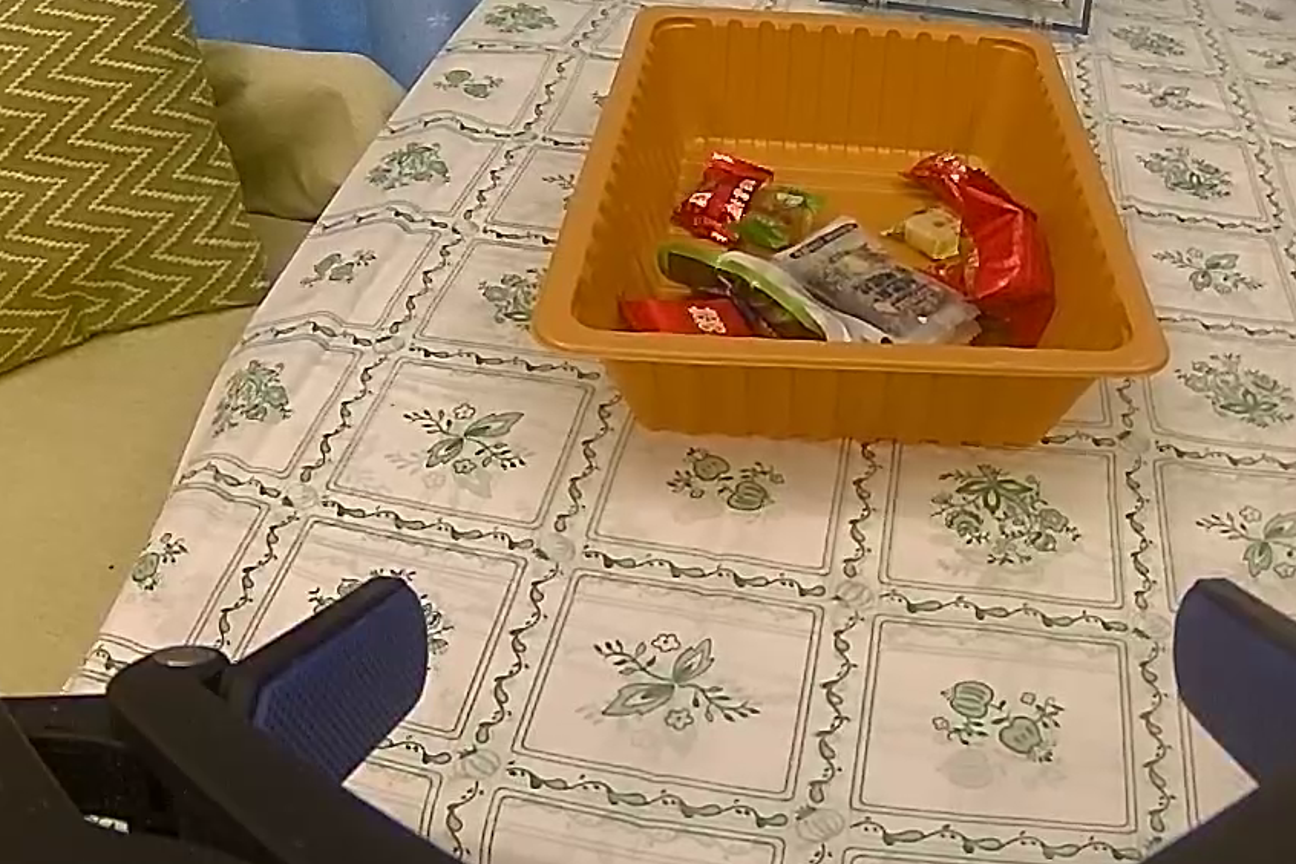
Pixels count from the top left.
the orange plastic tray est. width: 21.6 centimetres
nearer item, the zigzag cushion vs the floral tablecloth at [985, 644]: the floral tablecloth
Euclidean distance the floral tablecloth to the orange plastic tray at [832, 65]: 32.4 centimetres
